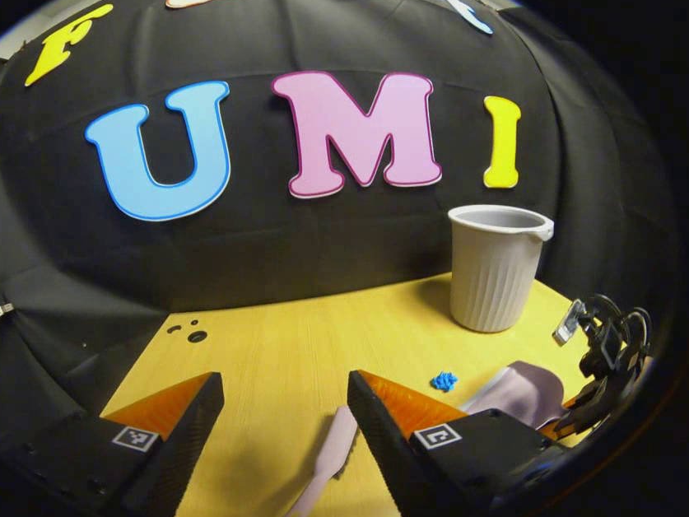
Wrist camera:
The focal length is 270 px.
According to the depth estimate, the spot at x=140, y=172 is 14 inches from the camera.
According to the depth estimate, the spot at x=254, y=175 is 18 inches from the camera.
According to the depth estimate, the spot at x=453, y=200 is 23 inches from the camera.
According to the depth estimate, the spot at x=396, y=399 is 4 inches from the camera.
